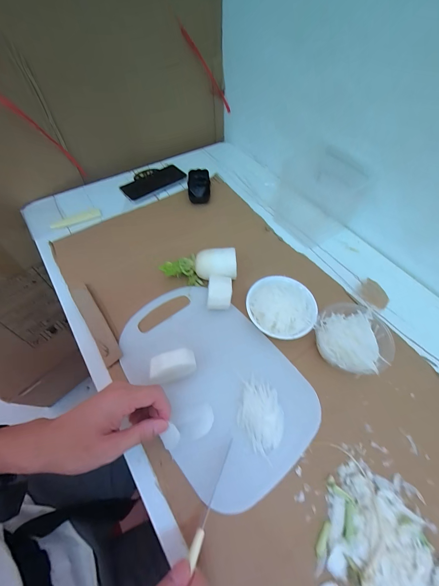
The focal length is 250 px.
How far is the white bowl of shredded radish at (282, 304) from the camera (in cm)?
41.9
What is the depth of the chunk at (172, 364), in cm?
36.4
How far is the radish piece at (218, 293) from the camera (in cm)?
43.4
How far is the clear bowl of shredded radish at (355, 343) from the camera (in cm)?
39.2
